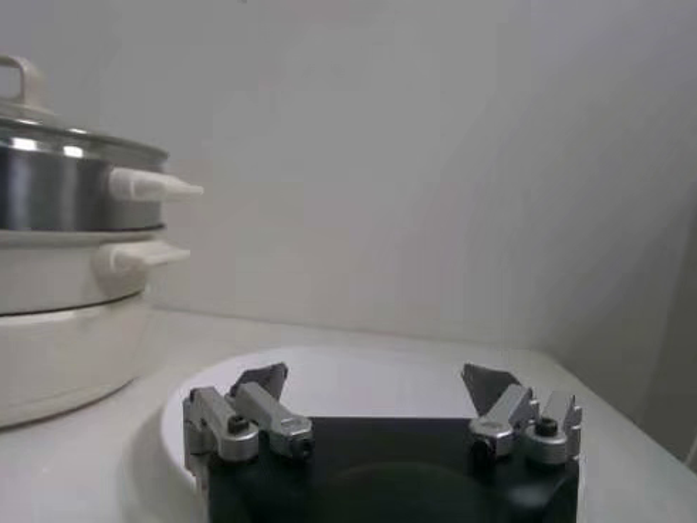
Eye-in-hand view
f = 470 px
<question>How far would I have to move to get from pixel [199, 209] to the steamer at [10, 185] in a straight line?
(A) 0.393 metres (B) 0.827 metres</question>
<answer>(A) 0.393 metres</answer>
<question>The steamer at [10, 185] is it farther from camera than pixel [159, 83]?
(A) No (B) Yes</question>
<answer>(A) No</answer>
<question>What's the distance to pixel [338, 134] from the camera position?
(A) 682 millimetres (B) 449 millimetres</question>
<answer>(A) 682 millimetres</answer>
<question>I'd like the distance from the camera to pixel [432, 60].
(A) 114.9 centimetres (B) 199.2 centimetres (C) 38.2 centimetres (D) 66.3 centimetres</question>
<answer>(D) 66.3 centimetres</answer>
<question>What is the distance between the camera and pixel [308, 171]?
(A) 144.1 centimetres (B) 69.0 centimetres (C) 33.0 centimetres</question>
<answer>(B) 69.0 centimetres</answer>
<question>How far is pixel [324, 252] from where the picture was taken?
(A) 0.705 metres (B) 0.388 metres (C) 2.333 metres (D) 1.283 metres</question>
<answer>(A) 0.705 metres</answer>
